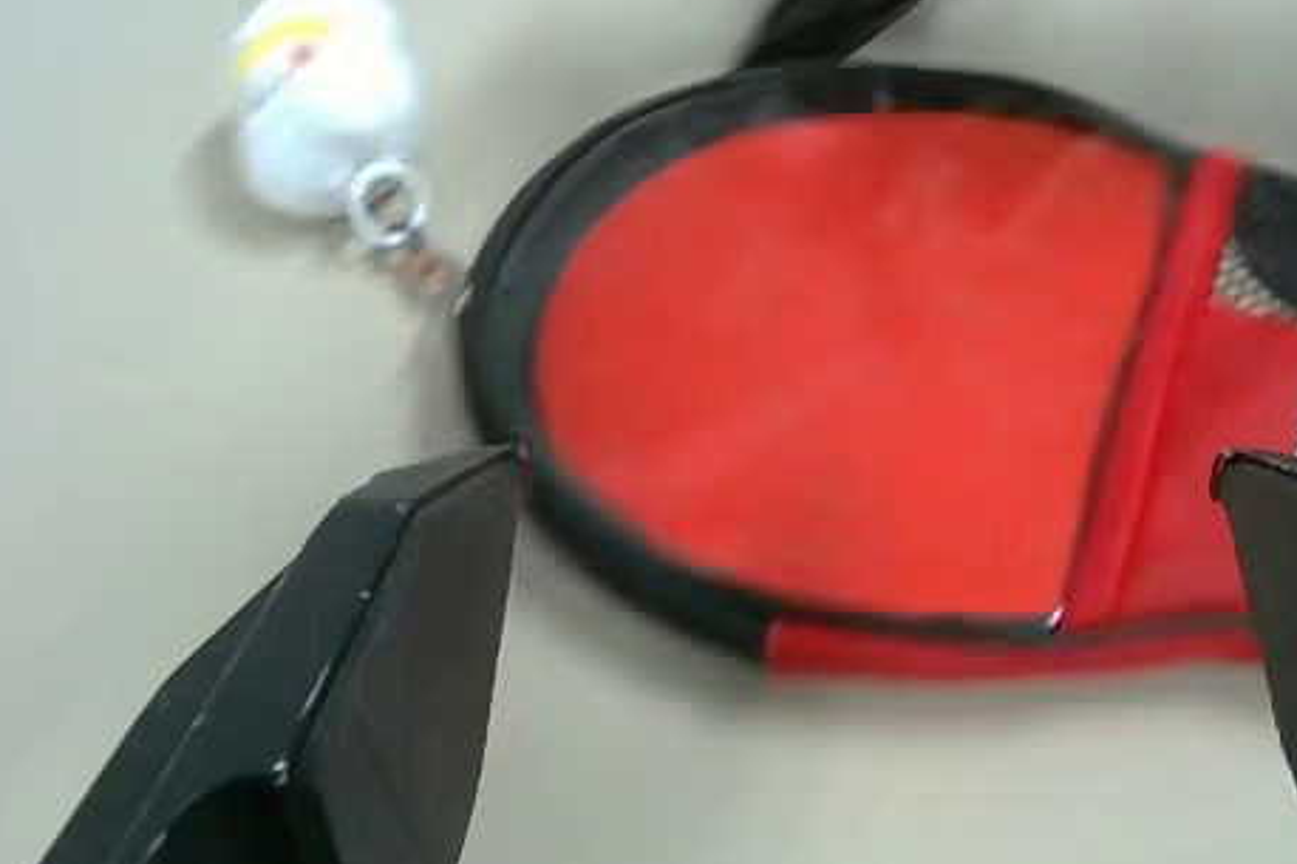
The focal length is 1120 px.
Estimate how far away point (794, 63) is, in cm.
31.3
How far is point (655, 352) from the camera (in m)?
0.261
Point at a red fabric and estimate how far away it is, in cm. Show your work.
Position in the image: (828, 355)
Opposite edges: (562, 280), (1111, 404)
Size in pixels = sqrt((1111 - 562)**2 + (404 - 280)**2) = 563 px
Actual size ~ 13.3 cm
Distance from the camera = focal length * actual size / size in pixels = 1120 * 13.3 / 563 = 26.5 cm
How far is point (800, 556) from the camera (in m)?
0.228
